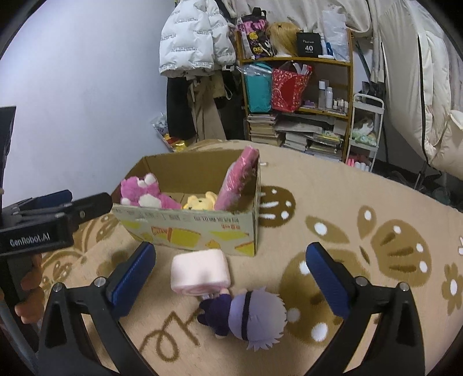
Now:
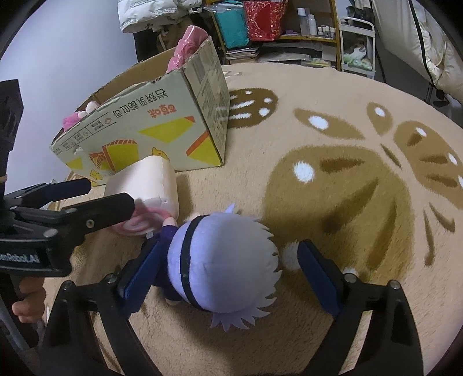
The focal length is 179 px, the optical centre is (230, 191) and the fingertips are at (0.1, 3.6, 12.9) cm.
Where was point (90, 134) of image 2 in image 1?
[162, 218]
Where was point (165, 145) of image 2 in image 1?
[222, 241]
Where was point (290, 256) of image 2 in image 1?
[291, 315]
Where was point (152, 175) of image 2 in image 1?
[218, 265]
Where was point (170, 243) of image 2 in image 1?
[230, 305]
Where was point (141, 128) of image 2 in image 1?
[210, 230]
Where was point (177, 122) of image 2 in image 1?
[237, 233]
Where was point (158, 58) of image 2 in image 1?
[213, 156]
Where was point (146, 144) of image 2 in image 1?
[208, 237]
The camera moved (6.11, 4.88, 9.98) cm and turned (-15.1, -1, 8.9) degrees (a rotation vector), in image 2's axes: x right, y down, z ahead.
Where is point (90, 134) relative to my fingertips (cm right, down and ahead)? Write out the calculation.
In image 1: (162, 218)
Lens distortion: too large to triangulate
Depth by eye ≈ 13.7 cm
Right of the camera ≈ -14.8 cm
Down from the camera ≈ -6.0 cm
Offset = (right, down, depth) − fingertips = (-14.8, -6.0, 13.7) − (0.1, 3.6, 12.9) = (-14.9, -9.6, 0.8) cm
Between the fingers? no
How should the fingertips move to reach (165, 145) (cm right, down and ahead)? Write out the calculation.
In image 1: (222, 241)
Lens distortion: too large to triangulate
Depth by eye ≈ 15.9 cm
Right of the camera ≈ -6.3 cm
Down from the camera ≈ -4.4 cm
Offset = (right, down, depth) − fingertips = (-6.3, -4.4, 15.9) − (0.1, 3.6, 12.9) = (-6.4, -8.0, 3.0) cm
Between the fingers? no
